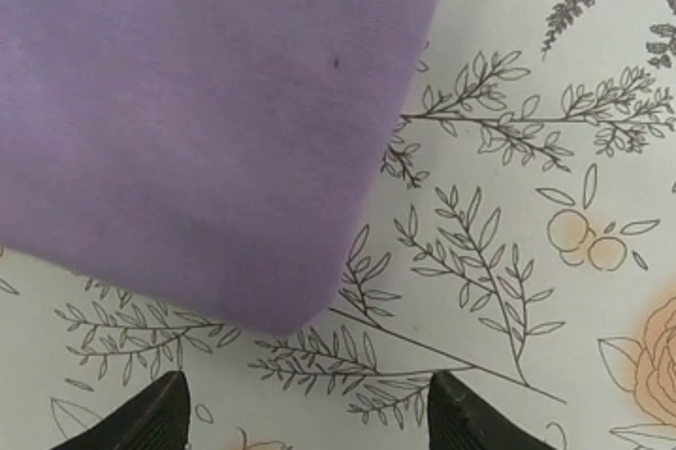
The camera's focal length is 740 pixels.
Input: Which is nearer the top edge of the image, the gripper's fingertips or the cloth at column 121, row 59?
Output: the cloth at column 121, row 59
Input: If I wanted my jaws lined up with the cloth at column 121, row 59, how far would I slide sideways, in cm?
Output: left 4.2 cm
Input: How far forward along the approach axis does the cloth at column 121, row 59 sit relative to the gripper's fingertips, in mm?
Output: 64 mm
